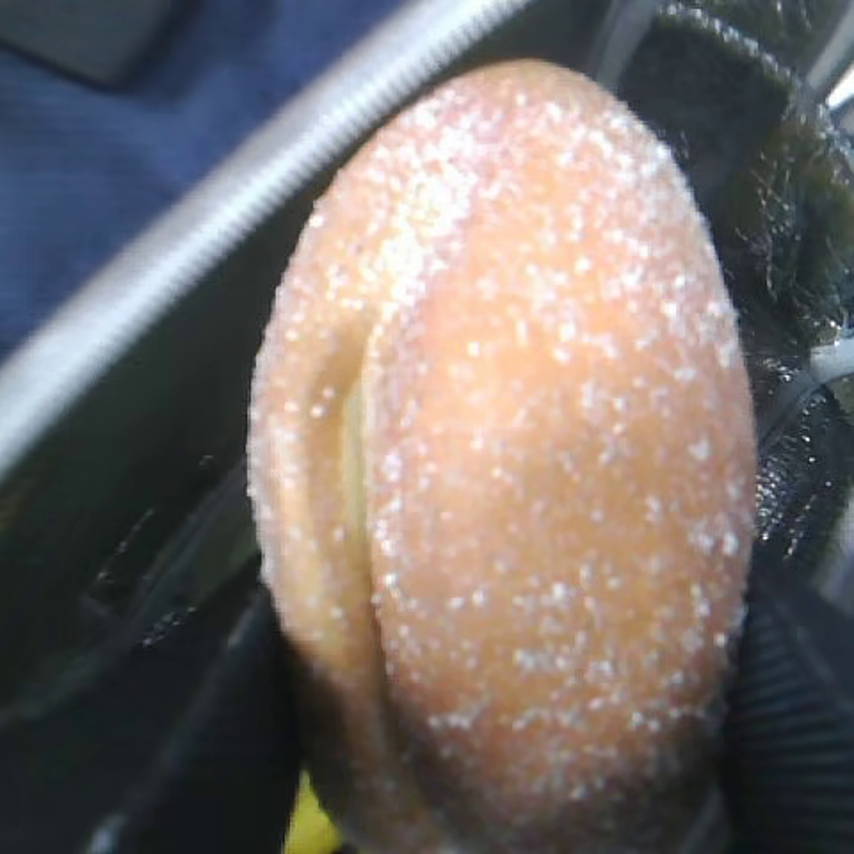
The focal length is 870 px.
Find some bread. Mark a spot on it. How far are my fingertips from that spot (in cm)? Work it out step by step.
Where the fingertips would meet: pixel (508, 577), depth ≈ 12.1 cm
Bread: pixel (513, 445), depth ≈ 7.5 cm
Ahead = object depth − fingertip depth = 7.5 − 12.1 = -4.6 cm
Right of the fingertips ≈ 0.1 cm
Down from the fingertips ≈ -2.1 cm
Straight-line distance = √(ahead² + right² + down²) = √((-4.6)² + 0.1² + (-2.1)²) = 5.1 cm
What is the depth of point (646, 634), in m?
0.079
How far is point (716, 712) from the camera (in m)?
0.090
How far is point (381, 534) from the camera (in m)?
0.080
